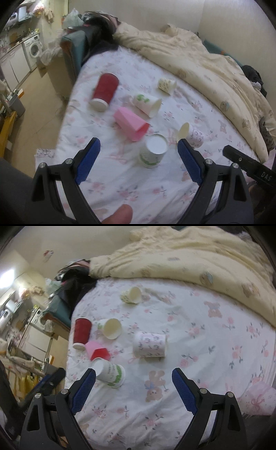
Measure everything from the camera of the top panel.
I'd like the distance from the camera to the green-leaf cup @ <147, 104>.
approximately 0.326 metres

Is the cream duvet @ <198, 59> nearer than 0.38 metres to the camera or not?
no

